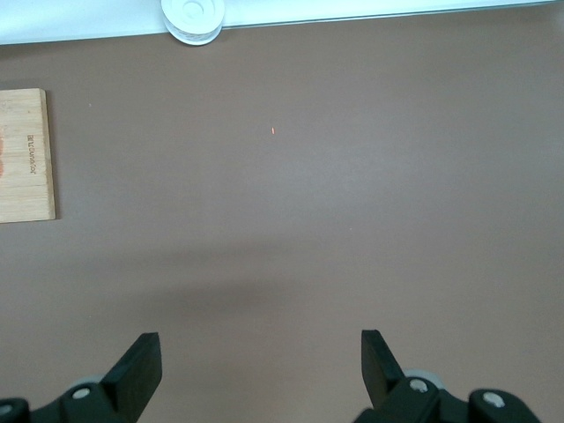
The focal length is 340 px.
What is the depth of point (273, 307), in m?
0.64
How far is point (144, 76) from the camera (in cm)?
62.6
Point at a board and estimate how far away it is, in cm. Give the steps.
Position in the image: (26, 175)
Endpoints: (19, 90), (27, 220)
Apparent size = √((27 − 19)² + (220 − 90)²) = 130 px
Actual size ≈ 23.5 cm
Depth = focal length × actual size / apparent size = 340 × 23.5 / 130 = 61.5 cm
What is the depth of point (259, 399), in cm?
64.1
